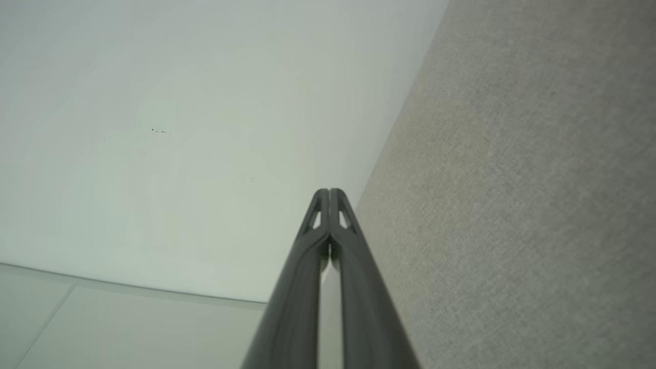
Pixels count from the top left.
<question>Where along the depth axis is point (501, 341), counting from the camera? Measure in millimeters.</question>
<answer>about 150 mm</answer>
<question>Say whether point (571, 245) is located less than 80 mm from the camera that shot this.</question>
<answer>no</answer>
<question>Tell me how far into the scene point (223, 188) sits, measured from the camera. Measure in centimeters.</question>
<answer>about 74 cm</answer>
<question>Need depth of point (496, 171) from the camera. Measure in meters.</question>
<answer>about 0.18 m</answer>
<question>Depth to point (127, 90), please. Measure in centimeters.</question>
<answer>about 58 cm</answer>
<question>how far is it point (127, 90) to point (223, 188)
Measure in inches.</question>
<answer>about 13 in</answer>
